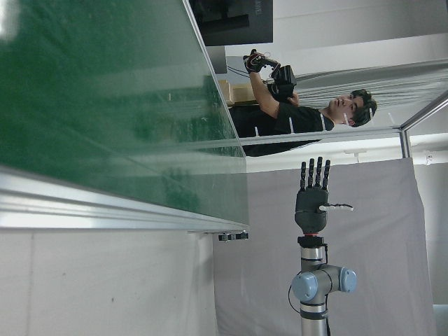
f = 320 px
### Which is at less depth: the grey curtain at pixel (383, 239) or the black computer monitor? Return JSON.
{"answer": "black computer monitor"}

